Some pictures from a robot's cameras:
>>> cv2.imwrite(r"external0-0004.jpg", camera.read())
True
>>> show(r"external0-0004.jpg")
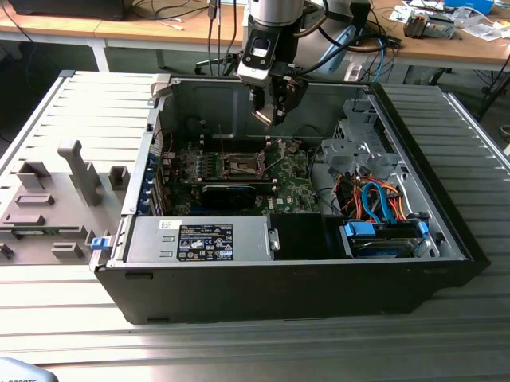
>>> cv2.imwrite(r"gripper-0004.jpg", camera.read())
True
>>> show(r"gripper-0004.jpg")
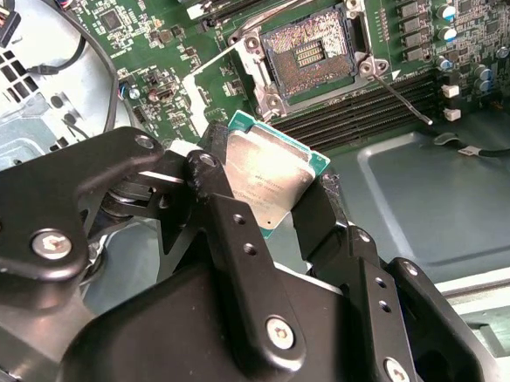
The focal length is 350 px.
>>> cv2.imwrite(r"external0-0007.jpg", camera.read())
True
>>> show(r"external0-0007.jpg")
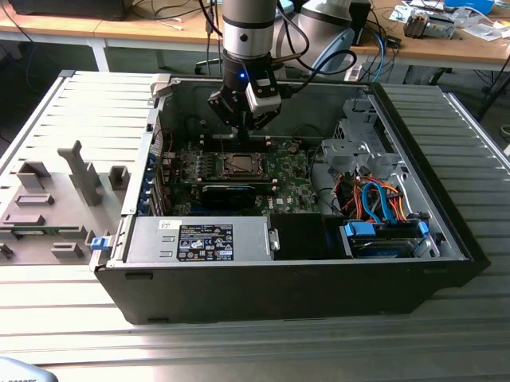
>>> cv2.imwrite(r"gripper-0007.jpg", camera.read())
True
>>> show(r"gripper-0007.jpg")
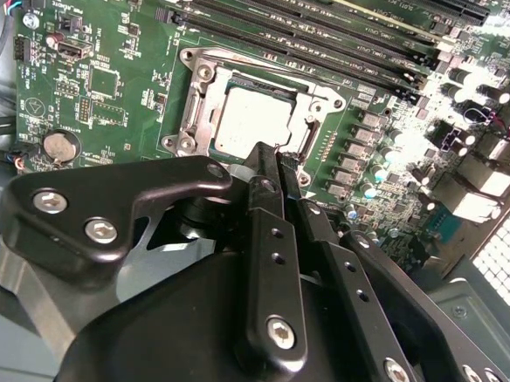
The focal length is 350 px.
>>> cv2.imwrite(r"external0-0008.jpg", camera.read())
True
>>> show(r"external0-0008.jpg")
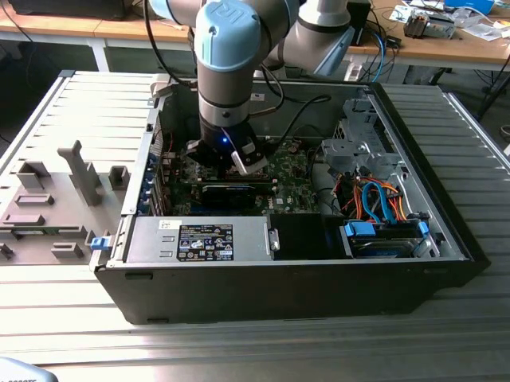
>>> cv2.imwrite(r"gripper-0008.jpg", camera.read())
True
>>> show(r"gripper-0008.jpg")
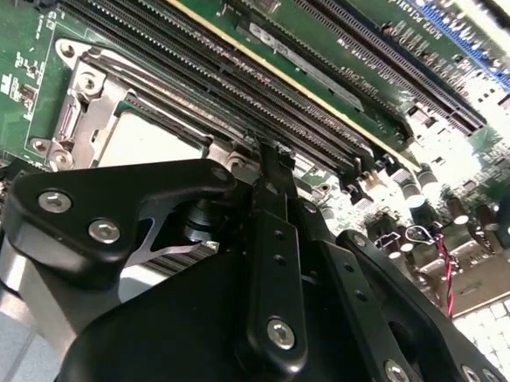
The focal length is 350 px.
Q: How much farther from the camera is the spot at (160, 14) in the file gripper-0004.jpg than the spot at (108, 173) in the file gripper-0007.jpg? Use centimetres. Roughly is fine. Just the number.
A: 14
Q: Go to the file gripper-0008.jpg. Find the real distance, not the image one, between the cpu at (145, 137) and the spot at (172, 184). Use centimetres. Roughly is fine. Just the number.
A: 6
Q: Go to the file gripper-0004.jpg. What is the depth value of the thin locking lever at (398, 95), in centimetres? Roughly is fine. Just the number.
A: 27
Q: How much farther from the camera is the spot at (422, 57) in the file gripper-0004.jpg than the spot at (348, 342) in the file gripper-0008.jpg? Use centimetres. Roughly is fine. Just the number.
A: 18
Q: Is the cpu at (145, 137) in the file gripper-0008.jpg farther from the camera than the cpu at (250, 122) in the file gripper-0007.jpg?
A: no
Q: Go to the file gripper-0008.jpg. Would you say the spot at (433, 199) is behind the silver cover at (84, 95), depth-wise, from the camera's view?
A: yes
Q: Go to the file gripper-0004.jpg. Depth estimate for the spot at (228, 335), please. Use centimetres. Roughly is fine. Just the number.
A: 7
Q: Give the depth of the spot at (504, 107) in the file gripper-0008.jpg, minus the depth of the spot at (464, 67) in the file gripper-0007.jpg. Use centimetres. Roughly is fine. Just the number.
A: -7
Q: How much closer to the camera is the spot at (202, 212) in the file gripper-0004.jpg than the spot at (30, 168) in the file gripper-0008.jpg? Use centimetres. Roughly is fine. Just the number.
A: 7
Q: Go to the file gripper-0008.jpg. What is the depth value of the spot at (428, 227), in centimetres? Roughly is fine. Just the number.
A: 16
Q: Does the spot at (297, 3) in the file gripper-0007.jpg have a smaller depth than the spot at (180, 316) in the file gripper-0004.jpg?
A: no
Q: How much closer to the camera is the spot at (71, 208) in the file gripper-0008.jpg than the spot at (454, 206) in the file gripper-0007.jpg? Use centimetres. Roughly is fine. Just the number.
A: 15
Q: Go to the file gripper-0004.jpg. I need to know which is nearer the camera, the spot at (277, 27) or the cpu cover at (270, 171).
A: cpu cover at (270, 171)
